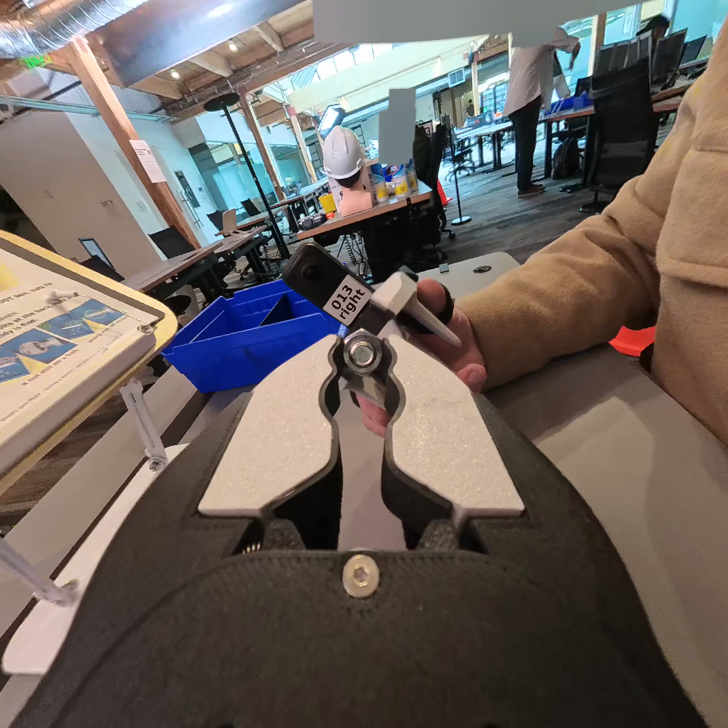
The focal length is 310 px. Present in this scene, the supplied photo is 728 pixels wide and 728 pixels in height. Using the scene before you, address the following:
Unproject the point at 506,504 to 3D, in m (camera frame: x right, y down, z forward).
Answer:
(0.030, 0.029, 0.064)

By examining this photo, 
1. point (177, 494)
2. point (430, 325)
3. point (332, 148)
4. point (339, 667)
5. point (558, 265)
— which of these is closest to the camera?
point (339, 667)

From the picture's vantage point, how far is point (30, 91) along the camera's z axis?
436.2cm

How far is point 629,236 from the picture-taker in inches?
12.65

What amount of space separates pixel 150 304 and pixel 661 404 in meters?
0.527

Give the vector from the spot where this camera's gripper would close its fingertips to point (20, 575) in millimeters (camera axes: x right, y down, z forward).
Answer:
(-249, 164, 79)

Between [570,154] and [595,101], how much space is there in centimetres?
239.6

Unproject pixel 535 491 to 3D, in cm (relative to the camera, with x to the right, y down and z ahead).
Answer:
(3.7, 2.7, 6.6)

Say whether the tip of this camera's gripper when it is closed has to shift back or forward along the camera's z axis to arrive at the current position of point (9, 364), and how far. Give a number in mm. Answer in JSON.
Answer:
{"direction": "forward", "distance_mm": 92}

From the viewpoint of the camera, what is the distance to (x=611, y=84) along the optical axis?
70.98 inches

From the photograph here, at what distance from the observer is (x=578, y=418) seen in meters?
0.283

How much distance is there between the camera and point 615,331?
34.2 centimetres

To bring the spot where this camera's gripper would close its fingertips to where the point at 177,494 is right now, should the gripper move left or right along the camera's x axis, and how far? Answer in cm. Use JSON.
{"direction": "left", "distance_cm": 4.0}

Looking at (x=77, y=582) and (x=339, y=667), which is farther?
(x=77, y=582)

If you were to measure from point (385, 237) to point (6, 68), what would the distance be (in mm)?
5104

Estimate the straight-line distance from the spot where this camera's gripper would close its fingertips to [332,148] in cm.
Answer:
167.4

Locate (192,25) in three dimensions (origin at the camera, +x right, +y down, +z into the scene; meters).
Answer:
(-1.760, -3.463, 3.125)

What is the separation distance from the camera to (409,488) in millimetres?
67

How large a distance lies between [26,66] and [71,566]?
6.283m

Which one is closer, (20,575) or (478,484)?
(478,484)

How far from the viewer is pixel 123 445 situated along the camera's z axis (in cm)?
47.6

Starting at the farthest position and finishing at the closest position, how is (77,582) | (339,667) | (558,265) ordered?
(558,265)
(77,582)
(339,667)

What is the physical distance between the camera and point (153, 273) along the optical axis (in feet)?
7.861

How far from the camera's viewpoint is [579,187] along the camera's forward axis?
351.3cm

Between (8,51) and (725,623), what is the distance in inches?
199.92

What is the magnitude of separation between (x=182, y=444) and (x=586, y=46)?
7.143m

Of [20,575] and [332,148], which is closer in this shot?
[20,575]
